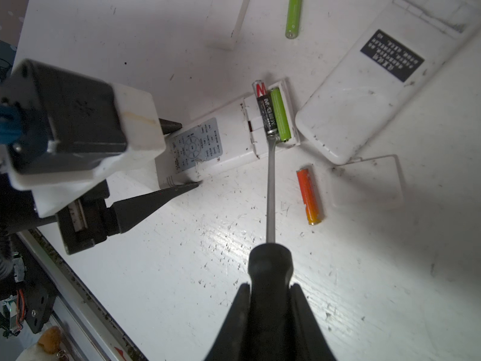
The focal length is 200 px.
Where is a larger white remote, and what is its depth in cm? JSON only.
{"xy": [372, 81], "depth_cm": 14.0}
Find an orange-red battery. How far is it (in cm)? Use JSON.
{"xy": [310, 195], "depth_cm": 16.0}
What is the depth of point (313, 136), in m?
0.15
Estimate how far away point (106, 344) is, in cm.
25.5
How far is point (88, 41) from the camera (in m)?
0.30
